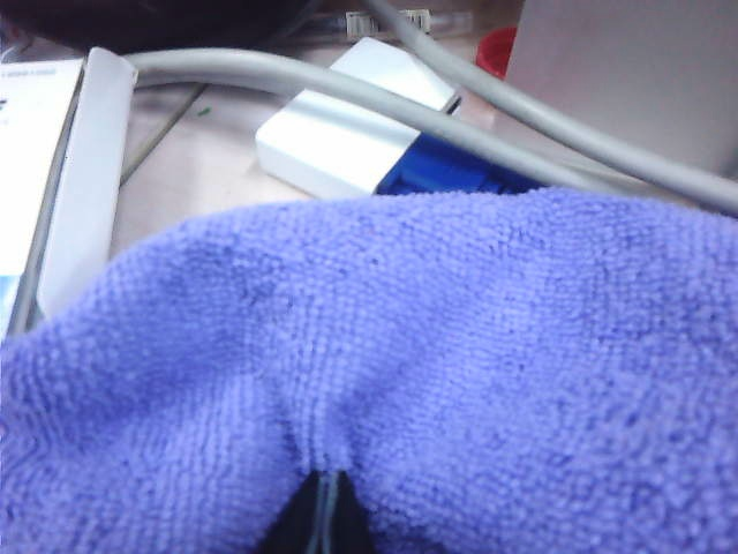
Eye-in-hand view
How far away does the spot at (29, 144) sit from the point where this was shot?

Approx. 11.9 cm.

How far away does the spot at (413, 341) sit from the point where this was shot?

Approx. 10.4 cm.

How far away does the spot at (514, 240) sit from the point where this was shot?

Approx. 10.9 cm.

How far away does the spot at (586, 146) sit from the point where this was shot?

Approx. 13.9 cm.

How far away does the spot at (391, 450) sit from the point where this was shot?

Approx. 9.7 cm.

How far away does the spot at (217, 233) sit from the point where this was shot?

Approx. 10.4 cm.

